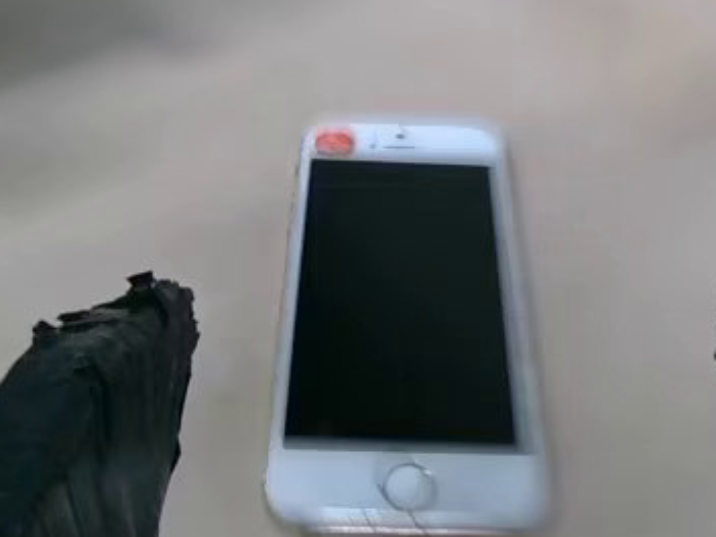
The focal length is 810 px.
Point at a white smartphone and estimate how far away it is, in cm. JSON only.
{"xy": [456, 403], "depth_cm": 16.9}
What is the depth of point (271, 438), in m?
0.16
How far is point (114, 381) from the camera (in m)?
0.07
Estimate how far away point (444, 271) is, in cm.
19.3
